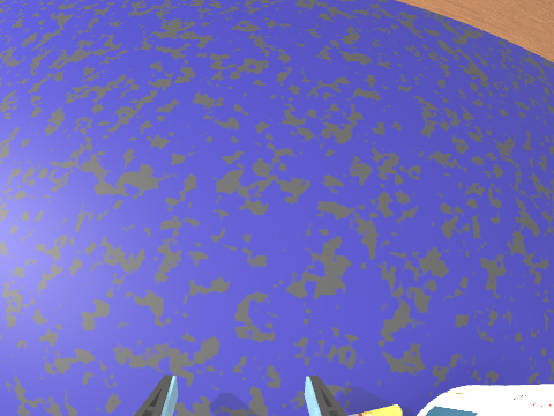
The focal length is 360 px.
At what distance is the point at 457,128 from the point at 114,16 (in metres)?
0.273

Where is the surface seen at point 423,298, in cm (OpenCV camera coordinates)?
(7.4, 4.5, 16.7)

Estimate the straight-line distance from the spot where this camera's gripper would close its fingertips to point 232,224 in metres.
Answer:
0.078

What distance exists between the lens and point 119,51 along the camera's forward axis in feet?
0.740

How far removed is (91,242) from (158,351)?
67 mm

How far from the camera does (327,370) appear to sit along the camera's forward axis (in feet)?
0.494

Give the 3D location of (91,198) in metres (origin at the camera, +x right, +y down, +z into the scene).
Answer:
(-0.101, -0.005, 0.177)

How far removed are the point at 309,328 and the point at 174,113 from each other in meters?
0.142

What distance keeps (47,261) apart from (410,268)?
189 mm

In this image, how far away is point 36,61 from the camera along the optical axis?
22.1 centimetres

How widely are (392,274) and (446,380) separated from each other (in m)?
0.062

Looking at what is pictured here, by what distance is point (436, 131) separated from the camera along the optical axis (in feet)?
0.691

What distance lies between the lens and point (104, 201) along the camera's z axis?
177mm

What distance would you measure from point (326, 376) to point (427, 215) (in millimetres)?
100

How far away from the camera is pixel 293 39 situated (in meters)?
0.236

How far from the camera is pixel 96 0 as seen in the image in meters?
0.255

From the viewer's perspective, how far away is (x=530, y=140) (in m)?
0.217

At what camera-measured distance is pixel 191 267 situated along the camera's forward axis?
0.545 feet

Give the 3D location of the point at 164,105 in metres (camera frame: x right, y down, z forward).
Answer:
(-0.068, -0.063, 0.205)
